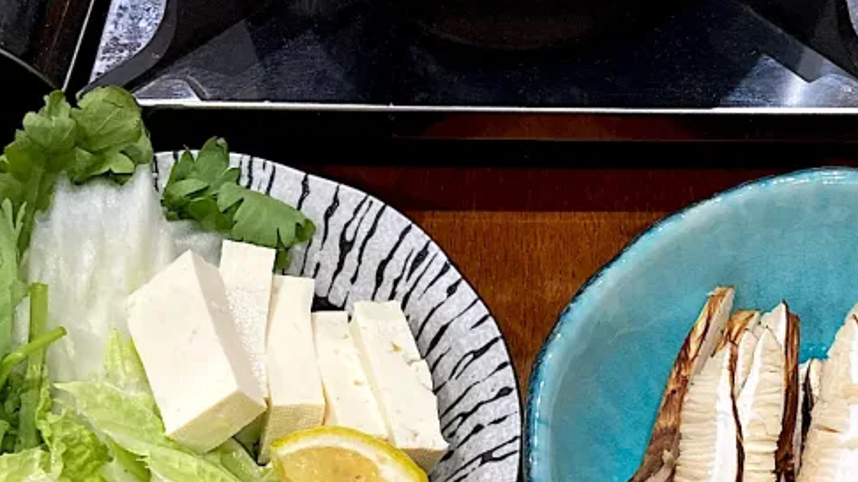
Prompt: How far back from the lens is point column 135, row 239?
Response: 20.2 inches

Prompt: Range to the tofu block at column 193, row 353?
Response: 18.8 inches

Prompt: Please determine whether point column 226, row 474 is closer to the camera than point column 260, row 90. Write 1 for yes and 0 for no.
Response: 1

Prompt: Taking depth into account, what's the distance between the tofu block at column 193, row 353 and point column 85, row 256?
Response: 2.2 inches

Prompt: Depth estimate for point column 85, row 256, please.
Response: 20.1 inches

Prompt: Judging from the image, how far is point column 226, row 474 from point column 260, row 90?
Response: 6.0 inches

